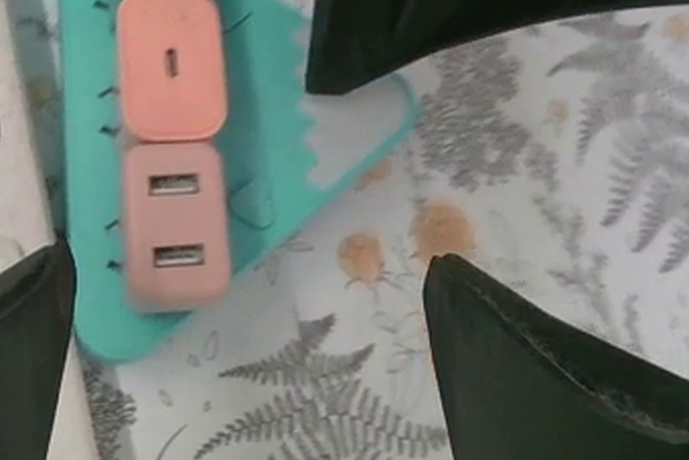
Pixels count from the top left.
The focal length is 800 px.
[request] To find the teal wedge-shaped plastic socket block at x=345, y=118 in the image after spotting the pink plug at x=169, y=219, should I look right or left?
a. left b. right
[reply] b.
[request] If the teal wedge-shaped plastic socket block at x=345, y=118 were mistakenly moved to exactly where the pink plug at x=169, y=219 is, would it shift to the right or left?
a. right b. left
[reply] b.
[request] With y measured upward from the image's bottom edge, is the y of the pink plug at x=169, y=219 greater than the y of the salmon plug at x=169, y=67?
a. no b. yes
[reply] a.
